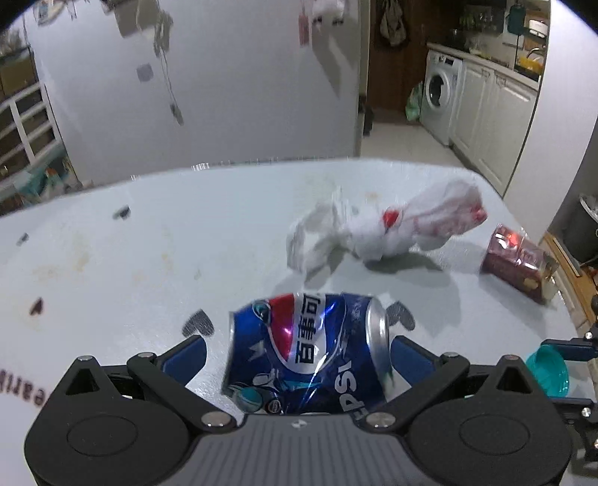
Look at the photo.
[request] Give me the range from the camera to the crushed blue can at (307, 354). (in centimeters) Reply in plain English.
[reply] Measured from the camera, the crushed blue can at (307, 354) is 11.5cm away.
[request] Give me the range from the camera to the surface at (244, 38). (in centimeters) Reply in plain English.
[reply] Measured from the camera, the surface at (244, 38) is 57.0cm away.
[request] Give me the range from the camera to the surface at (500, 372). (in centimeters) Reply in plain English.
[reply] Measured from the camera, the surface at (500, 372) is 7.0cm away.
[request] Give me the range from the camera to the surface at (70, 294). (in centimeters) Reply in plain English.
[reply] Measured from the camera, the surface at (70, 294) is 23.6cm away.
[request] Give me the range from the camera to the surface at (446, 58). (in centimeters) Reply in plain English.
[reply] Measured from the camera, the surface at (446, 58) is 156.2cm away.
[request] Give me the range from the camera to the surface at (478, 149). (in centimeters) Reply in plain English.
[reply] Measured from the camera, the surface at (478, 149) is 156.3cm away.
